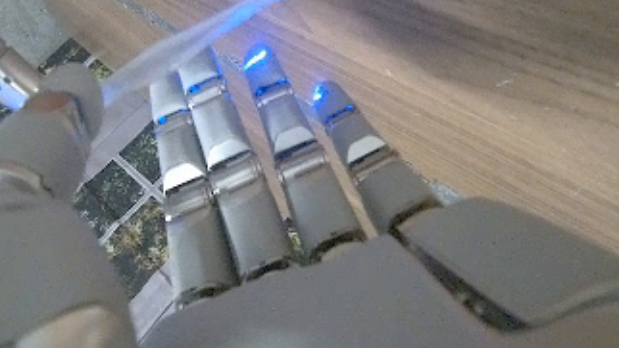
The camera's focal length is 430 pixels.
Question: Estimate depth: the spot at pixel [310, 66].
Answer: 30.7 centimeters

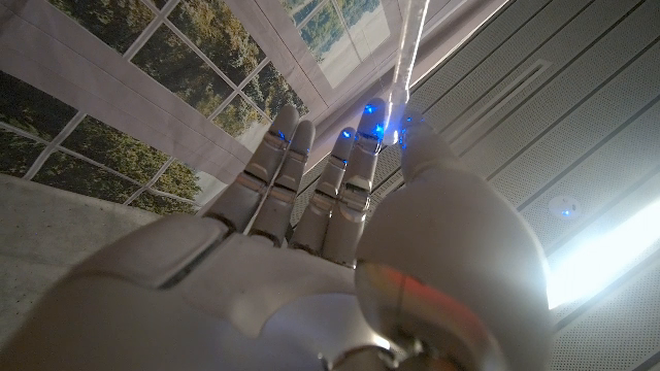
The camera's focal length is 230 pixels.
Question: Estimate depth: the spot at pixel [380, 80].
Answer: 79.4 centimeters

